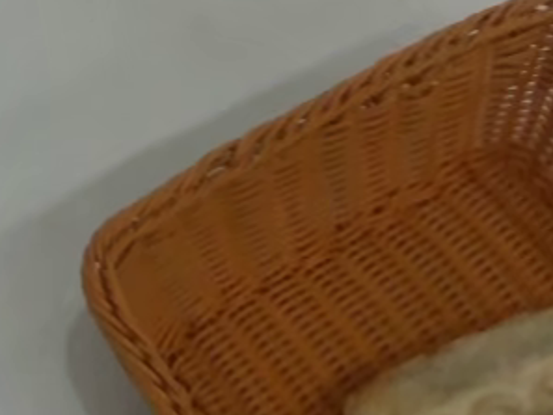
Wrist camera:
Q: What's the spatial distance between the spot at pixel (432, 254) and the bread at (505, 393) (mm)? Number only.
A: 113
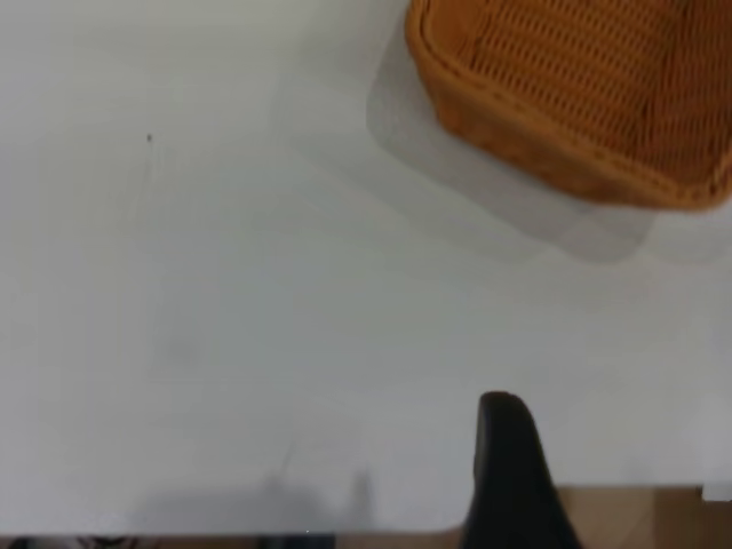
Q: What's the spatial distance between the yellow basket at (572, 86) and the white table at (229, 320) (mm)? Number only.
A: 279
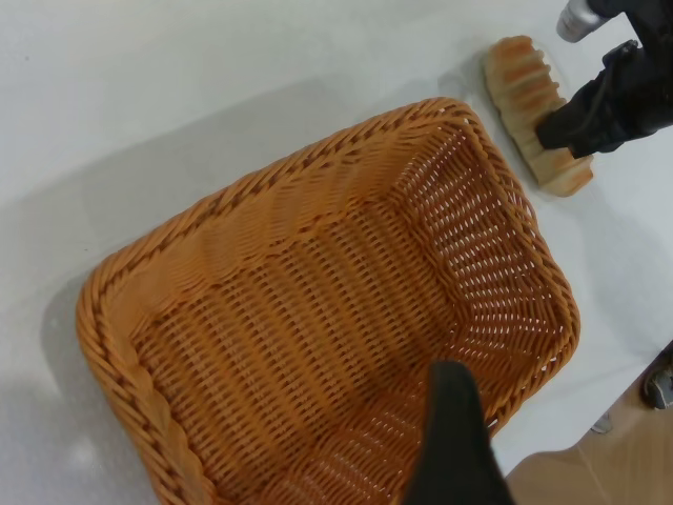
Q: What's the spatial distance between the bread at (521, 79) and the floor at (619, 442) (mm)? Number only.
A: 1612
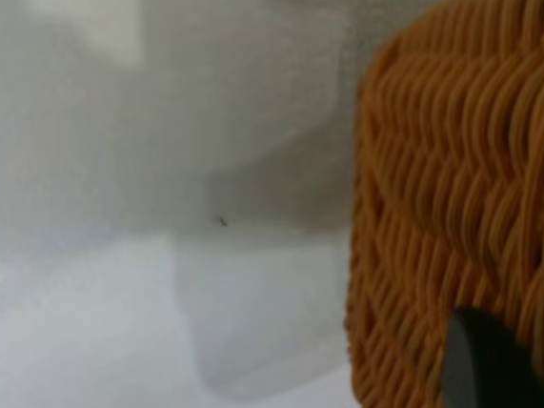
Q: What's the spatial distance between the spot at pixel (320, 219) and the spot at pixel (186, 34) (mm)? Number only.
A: 98
